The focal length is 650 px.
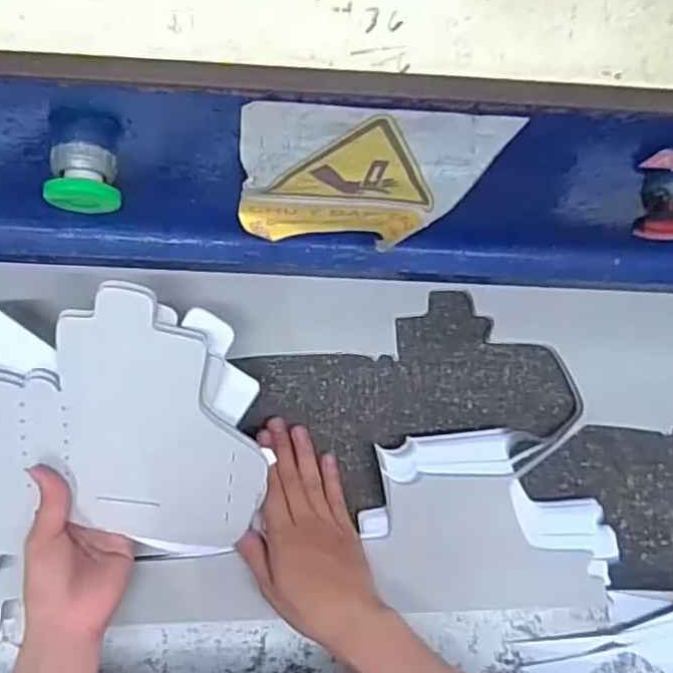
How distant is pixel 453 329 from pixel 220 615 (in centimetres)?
32.7

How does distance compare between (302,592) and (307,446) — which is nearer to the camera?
(302,592)

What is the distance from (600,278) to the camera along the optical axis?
1.666 feet

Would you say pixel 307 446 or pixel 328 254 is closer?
pixel 328 254

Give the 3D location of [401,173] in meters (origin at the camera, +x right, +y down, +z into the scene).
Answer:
(0.033, -0.087, 0.359)

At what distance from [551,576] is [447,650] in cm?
11.3

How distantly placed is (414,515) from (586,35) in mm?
367

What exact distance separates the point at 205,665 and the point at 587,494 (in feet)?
1.199

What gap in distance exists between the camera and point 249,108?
291 millimetres

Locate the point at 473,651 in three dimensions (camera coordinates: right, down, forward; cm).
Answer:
(12.0, 28.3, 57.7)

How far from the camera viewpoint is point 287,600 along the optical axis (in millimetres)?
481

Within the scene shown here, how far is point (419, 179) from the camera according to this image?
36.6 cm

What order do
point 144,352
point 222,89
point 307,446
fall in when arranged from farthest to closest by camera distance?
point 307,446, point 144,352, point 222,89

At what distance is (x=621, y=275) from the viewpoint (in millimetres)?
506

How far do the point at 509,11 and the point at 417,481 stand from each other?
351 millimetres

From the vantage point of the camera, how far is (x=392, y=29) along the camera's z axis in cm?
29.9

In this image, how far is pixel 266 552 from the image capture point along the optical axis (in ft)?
1.664

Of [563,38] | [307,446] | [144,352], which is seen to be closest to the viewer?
[563,38]

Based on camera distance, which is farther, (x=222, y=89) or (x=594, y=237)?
(x=594, y=237)

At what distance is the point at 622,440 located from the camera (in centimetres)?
59.6

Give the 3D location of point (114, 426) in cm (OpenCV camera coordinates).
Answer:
(-16.3, 6.7, 45.5)

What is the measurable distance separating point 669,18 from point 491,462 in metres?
0.341

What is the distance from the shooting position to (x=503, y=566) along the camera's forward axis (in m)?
0.564
